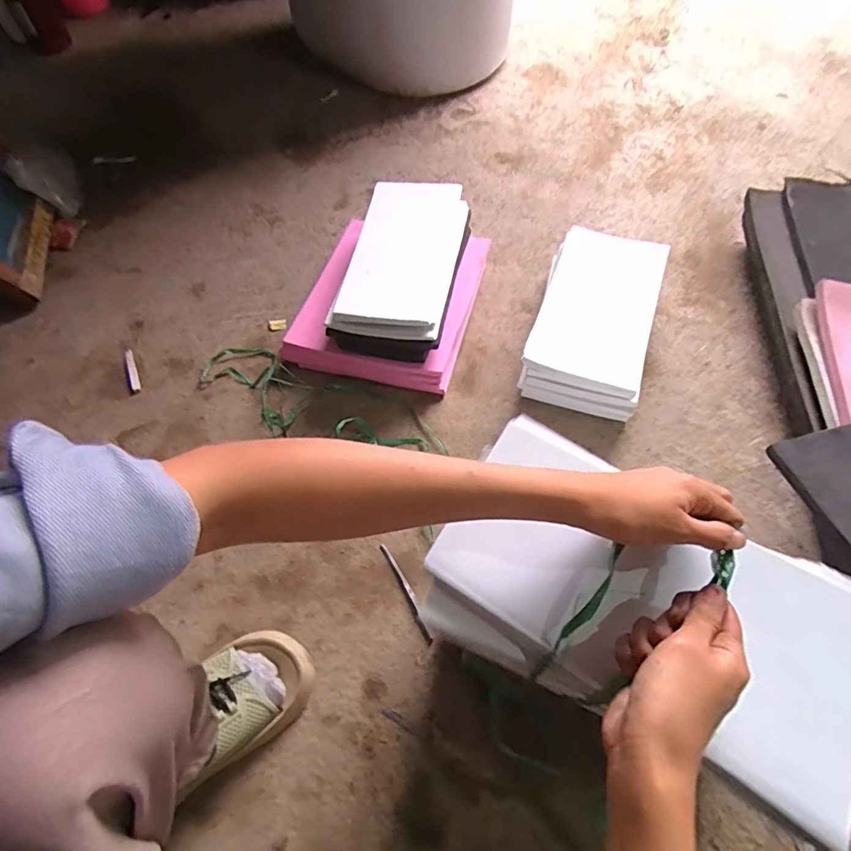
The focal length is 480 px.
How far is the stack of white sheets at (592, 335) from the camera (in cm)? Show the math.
Endpoints: (610, 235), (573, 411)
Actual size ≈ 26.5 cm
Size in pixels = √((610 − 573)² + (411 − 235)²) = 180 px
Depth = focal length × actual size / size in pixels = 480 × 26.5 / 180 = 70.7 cm
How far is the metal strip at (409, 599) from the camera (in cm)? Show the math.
Endpoints: (383, 544), (431, 642)
Actual size ≈ 13.1 cm
Size in pixels = √((431 − 383)² + (642 − 544)²) = 109 px
Depth = focal length × actual size / size in pixels = 480 × 13.1 / 109 = 57.7 cm
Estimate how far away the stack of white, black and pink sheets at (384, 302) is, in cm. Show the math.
Endpoints: (422, 183), (361, 379)
Actual size ≈ 31.8 cm
Size in pixels = √((422 − 361)² + (379 − 183)²) = 205 px
Depth = focal length × actual size / size in pixels = 480 × 31.8 / 205 = 74.5 cm
